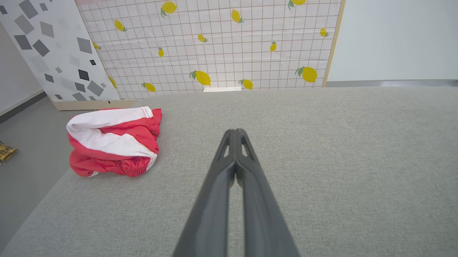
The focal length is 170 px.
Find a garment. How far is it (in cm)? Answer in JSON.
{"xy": [113, 134], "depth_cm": 27.9}
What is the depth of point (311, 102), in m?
0.403
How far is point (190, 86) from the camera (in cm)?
104.0
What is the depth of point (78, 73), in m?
1.038
